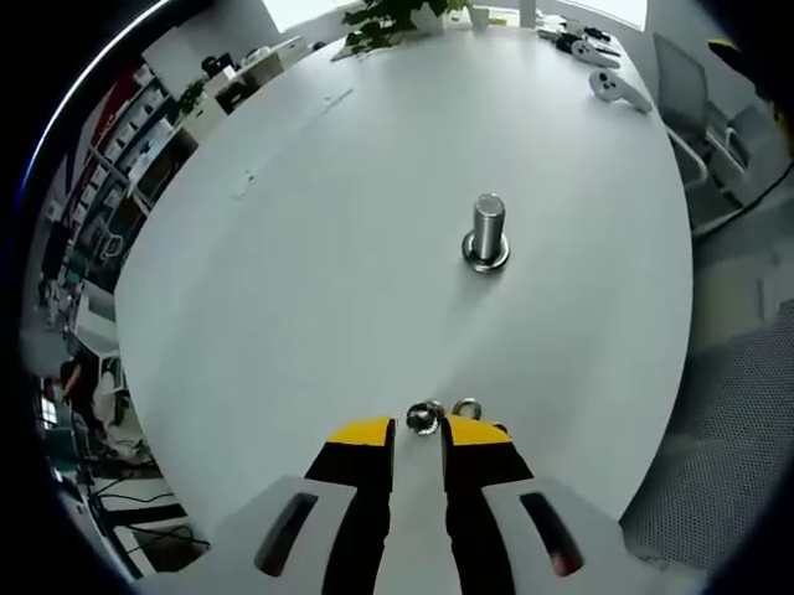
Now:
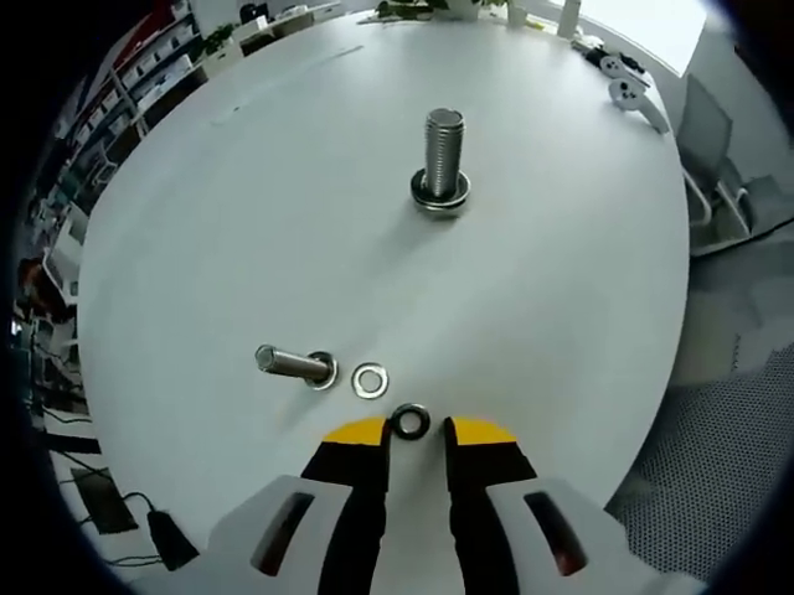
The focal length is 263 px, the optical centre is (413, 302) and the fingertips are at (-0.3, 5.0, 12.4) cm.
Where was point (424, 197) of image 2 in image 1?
[474, 260]
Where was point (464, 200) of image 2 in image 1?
[507, 257]
